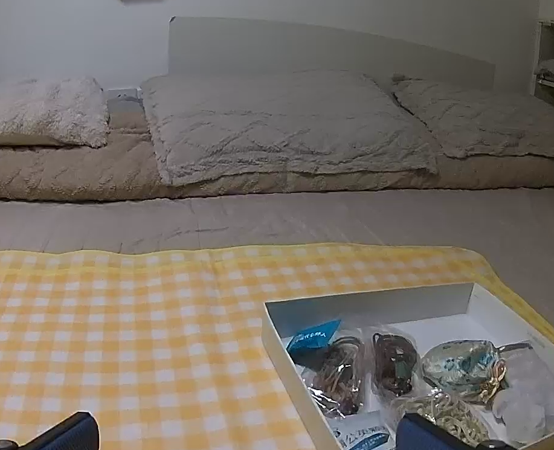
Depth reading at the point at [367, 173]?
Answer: Roughly 108.4 centimetres from the viewpoint.
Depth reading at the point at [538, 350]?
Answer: Roughly 47.2 centimetres from the viewpoint.
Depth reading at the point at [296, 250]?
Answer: Roughly 72.8 centimetres from the viewpoint.
